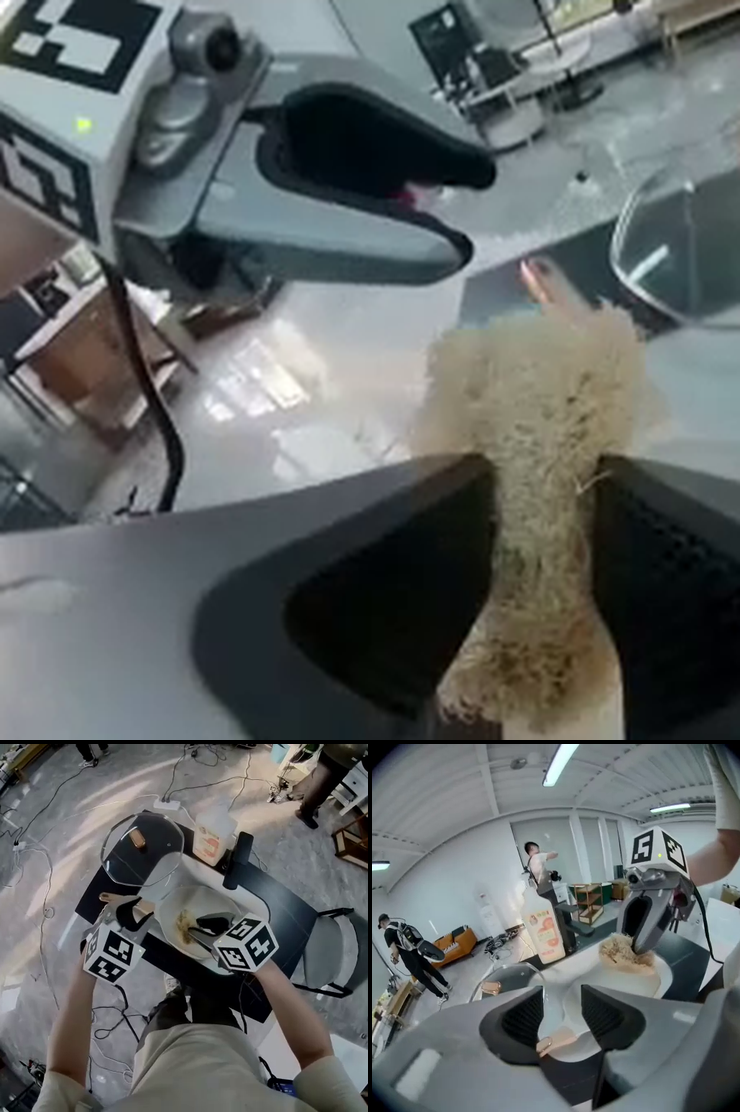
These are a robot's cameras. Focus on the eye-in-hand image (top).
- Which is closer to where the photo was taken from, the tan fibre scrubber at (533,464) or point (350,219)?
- The tan fibre scrubber at (533,464), by the look of it.
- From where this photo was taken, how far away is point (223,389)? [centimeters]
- Approximately 286.6 centimeters.
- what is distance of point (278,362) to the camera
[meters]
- About 2.697 meters.
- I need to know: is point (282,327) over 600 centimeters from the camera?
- no
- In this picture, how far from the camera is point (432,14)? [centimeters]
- It's 278.6 centimeters away.
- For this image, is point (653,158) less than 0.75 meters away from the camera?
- no
